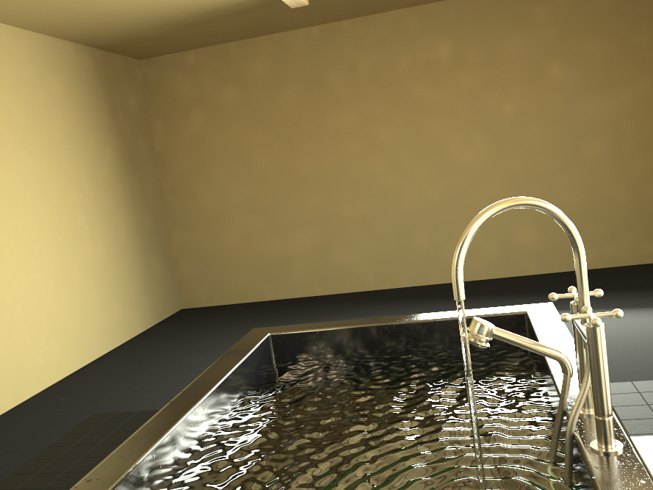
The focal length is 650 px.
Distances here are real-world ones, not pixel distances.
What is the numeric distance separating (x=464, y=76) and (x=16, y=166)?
394 centimetres

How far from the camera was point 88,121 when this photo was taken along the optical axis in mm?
5659

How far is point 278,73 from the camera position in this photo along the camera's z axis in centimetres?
644

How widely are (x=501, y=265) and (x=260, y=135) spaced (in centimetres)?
271

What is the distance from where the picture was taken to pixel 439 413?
5.60 ft

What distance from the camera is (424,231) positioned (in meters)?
6.39

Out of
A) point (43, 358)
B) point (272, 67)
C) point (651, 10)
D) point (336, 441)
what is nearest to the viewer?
point (336, 441)

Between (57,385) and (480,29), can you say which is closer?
(57,385)

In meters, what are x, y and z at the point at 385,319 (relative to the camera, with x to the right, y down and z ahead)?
(0.21, 0.26, 2.28)

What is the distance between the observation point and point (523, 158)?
610 centimetres

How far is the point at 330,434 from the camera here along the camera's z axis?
1672 millimetres

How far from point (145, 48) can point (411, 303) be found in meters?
3.50

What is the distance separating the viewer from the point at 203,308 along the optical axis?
22.6 ft

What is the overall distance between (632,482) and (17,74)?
16.3 ft

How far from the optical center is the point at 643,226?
5.98m

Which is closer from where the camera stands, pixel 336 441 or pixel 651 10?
pixel 336 441

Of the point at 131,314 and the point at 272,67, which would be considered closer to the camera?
the point at 131,314

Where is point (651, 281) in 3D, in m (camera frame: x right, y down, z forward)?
(2.65, 0.30, 5.34)

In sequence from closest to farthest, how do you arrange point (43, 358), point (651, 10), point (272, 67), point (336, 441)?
point (336, 441) < point (43, 358) < point (651, 10) < point (272, 67)

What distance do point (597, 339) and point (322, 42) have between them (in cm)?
564

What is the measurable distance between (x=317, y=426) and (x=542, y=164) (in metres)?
4.96

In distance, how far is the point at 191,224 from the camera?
6872mm

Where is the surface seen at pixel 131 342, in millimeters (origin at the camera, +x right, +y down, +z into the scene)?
(-1735, 870, 5797)
